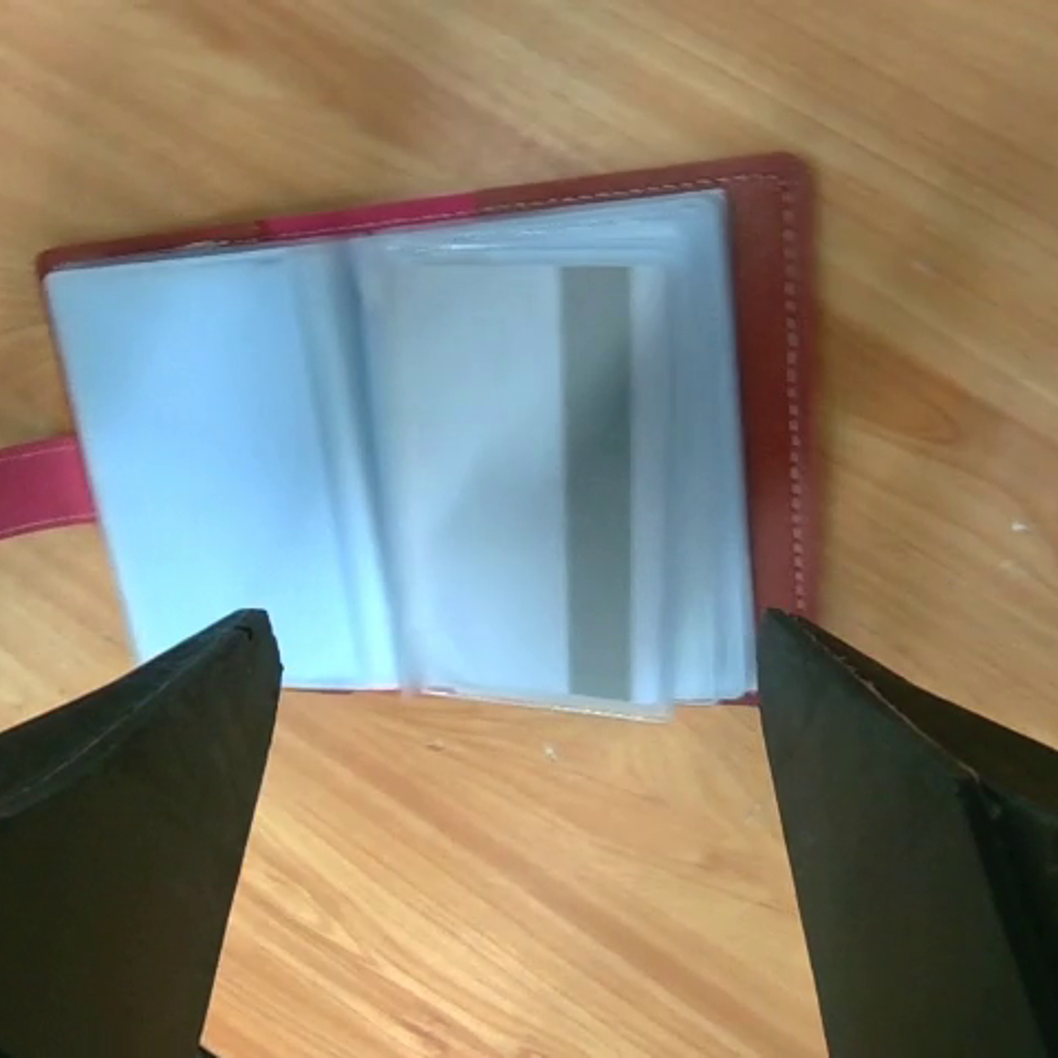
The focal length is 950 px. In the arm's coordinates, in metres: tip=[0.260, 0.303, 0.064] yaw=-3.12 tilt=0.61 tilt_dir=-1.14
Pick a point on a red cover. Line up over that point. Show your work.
Red cover: pixel (1, 494)
Where the gripper would land: (542, 552)
Gap right in the image ≈ -0.128 m
Gap up in the image ≈ 0.003 m
Image right, in the arm's axes = (cos(yaw), sin(yaw)) = (cos(-3.12), sin(-3.12)) = (-1.000, -0.022)
Image up, in the arm's axes = (-sin(yaw), cos(yaw)) = (0.022, -1.000)
Move = gap right × image right + gap up × image up = -0.128 × (-1.000, -0.022) + 0.003 × (0.022, -1.000) = (0.128, 0.000) m
New position = tip + move = (0.260, 0.303) + (0.128, 0.000) = (0.388, 0.303) m
Distance to move = √(0.128² + 0.000²) = 0.128 m
Already lined up (within 0.02 m)? 0.128 ≥ 0.02, so no
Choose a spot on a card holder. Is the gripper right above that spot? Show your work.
Card holder: pixel (347, 452)
Where the gripper would land: (542, 552)
Gap right in the image ≈ -0.040 m
Gap up in the image ≈ 0.018 m
Image right, in the arm's axes = (cos(yaw), sin(yaw)) = (cos(-3.12), sin(-3.12)) = (-1.000, -0.022)
Image up, in the arm's axes = (-sin(yaw), cos(yaw)) = (0.022, -1.000)
Move = gap right × image right + gap up × image up = -0.040 × (-1.000, -0.022) + 0.018 × (0.022, -1.000) = (0.040, -0.017) m
New position = tip + move = (0.260, 0.303) + (0.040, -0.017) = (0.300, 0.286) m
Distance to move = √(0.040² + (-0.017)²) = 0.043 m
Lined up (within 0.02 m)? 0.043 ≥ 0.02, so no
